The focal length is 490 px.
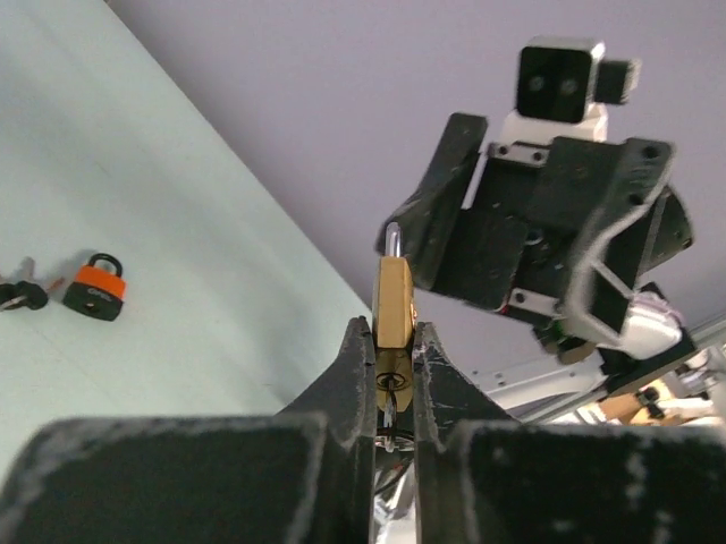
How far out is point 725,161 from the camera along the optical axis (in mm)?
628

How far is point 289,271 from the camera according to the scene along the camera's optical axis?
730mm

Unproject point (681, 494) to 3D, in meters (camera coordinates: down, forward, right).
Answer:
(0.014, 0.029, 0.020)

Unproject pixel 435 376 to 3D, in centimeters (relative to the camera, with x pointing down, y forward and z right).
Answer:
(2.1, 9.7, 1.5)

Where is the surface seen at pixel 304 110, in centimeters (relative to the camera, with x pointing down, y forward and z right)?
(-25.9, 79.2, -9.2)

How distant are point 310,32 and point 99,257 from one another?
1.516 ft

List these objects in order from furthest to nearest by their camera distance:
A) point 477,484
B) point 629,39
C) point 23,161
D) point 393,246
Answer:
point 629,39
point 23,161
point 393,246
point 477,484

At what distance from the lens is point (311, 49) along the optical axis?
2.475 feet

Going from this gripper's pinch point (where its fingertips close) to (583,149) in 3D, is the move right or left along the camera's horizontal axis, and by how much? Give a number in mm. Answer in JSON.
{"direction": "right", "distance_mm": 101}

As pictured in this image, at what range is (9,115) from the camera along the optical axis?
1.753ft

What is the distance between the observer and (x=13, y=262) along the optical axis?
0.449 metres

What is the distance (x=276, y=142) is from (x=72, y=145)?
1.056 feet

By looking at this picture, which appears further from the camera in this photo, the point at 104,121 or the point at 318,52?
the point at 318,52

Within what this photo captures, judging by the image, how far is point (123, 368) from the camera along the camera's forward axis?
46.6 cm

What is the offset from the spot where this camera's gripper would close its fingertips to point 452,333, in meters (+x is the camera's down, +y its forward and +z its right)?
(0.091, 0.714, 0.149)

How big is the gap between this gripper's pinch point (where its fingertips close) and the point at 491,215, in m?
0.127

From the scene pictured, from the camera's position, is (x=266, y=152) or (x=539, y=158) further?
(x=266, y=152)

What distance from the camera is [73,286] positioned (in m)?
0.457

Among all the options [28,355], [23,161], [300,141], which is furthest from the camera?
[300,141]

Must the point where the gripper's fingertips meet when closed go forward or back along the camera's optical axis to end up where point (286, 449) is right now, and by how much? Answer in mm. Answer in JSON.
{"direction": "back", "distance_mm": 115}

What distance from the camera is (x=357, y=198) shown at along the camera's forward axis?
2.685 feet

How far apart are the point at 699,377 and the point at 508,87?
708 mm

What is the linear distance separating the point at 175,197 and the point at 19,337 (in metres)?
0.271

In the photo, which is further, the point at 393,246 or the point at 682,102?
the point at 682,102

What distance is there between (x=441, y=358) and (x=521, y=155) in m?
0.189

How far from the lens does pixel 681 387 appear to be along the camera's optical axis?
948mm

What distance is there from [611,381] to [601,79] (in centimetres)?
40.6
